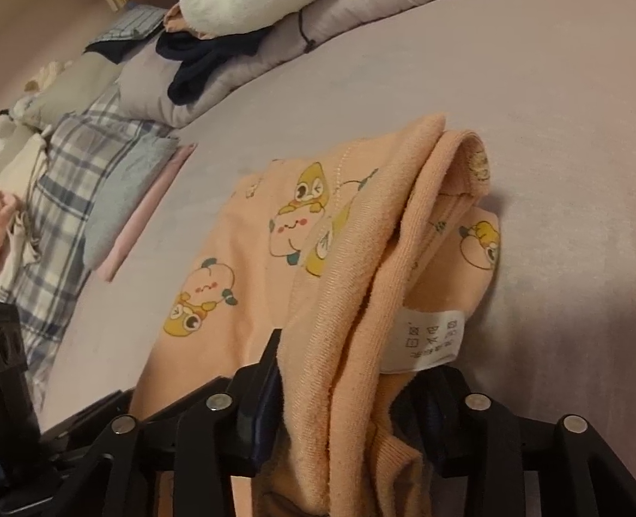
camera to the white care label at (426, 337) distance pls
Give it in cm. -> Close to 8.6 centimeters.
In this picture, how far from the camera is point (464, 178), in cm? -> About 10.3 centimeters.
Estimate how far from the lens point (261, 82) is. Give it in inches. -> I'd estimate 18.4 inches.
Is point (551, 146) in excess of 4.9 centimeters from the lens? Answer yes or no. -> yes
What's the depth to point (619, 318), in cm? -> 7.0 centimeters or so.
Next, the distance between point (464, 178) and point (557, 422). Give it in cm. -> Approximately 8.2 centimeters.
